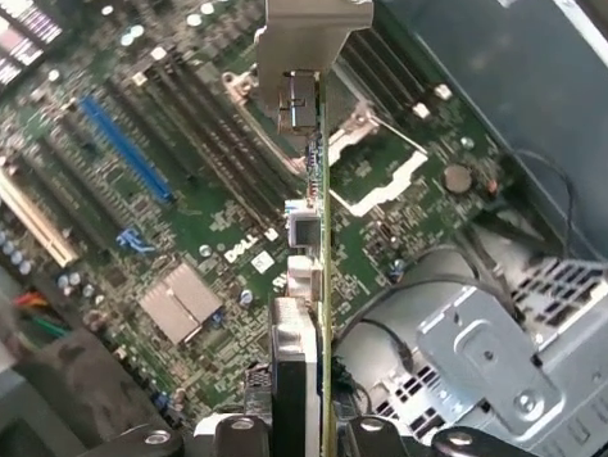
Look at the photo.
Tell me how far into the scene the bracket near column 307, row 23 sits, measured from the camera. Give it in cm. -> 12 centimeters
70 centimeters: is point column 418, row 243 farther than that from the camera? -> No
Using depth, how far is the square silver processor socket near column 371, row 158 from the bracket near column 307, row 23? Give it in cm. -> 25 centimeters
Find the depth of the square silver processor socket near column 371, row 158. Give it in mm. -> 368 millimeters
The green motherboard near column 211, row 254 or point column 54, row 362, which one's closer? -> Point column 54, row 362
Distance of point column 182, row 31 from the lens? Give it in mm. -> 356 millimeters
